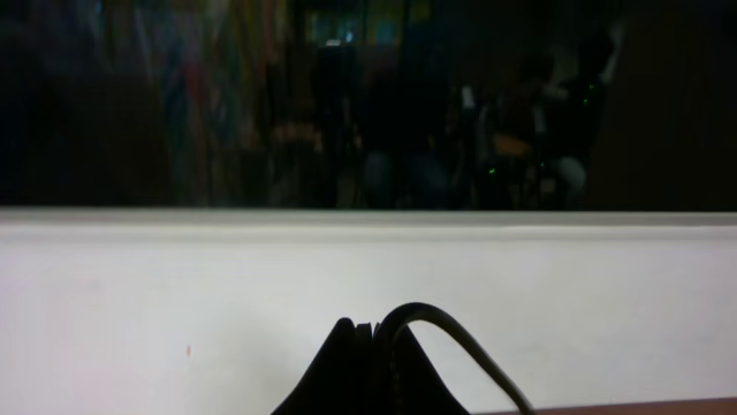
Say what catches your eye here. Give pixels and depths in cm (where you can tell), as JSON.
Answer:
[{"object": "white wall", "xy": [173, 301], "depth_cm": 53.0}, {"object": "thin black cord", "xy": [462, 334]}]

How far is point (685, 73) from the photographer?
0.592 metres

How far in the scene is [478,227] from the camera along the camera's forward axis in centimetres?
54.6

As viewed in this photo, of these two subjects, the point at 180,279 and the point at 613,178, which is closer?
the point at 180,279

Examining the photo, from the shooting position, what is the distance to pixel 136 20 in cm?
47.1

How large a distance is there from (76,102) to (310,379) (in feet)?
1.972

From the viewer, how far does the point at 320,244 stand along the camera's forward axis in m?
0.522

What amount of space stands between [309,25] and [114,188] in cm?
36.2

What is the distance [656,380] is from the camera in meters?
0.700

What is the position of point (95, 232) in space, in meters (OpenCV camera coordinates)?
(-0.363, 0.032, 0.486)

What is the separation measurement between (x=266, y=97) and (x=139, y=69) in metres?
0.165

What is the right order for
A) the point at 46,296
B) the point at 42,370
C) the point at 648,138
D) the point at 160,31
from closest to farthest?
the point at 160,31
the point at 46,296
the point at 42,370
the point at 648,138

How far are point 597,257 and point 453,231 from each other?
241 mm

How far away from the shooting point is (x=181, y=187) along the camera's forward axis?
552 mm

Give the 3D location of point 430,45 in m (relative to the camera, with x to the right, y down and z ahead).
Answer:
(0.083, -0.230, 0.528)

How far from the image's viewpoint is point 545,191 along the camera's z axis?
2.072 ft

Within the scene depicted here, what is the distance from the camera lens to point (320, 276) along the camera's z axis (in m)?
0.538

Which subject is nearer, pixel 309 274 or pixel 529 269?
pixel 309 274
